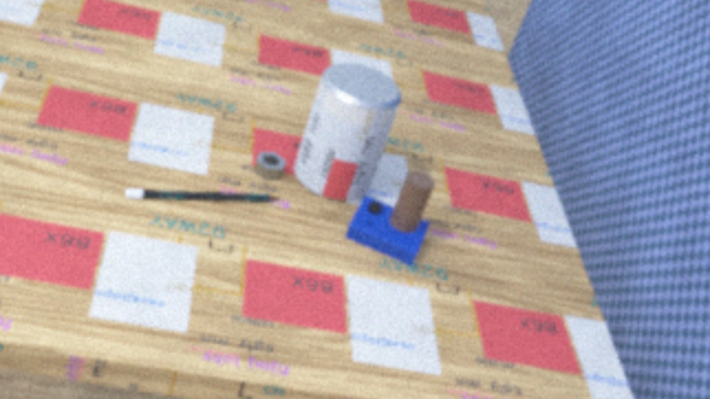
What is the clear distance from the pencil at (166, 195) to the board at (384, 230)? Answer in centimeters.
6.6
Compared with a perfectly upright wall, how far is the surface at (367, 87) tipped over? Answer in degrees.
90
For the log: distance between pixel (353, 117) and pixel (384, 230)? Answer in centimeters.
10.3
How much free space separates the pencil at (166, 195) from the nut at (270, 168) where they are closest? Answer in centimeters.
2.8
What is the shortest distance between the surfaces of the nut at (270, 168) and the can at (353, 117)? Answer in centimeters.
1.0
